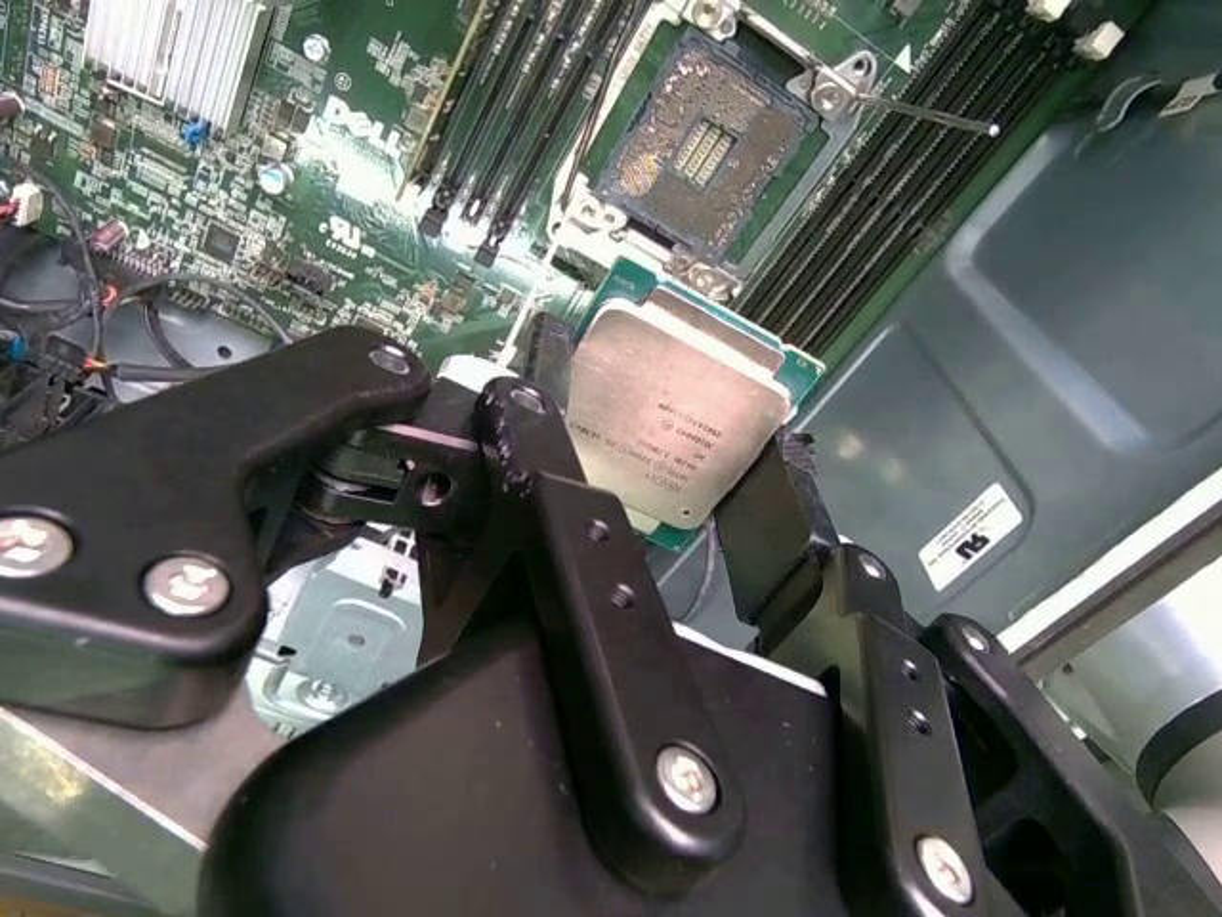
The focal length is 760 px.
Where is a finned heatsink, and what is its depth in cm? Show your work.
Location: (184, 56)
Edge pixels: (98, 65), (254, 65)
Span in pixels = 254 - 98 = 156 px
Real span ≈ 4.8 cm
Distance = focal length · real span / span in pixels = 760 · 4.8 / 156 = 23.4 cm
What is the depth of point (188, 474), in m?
0.071
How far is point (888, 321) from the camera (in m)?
0.278
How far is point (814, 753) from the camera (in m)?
0.084
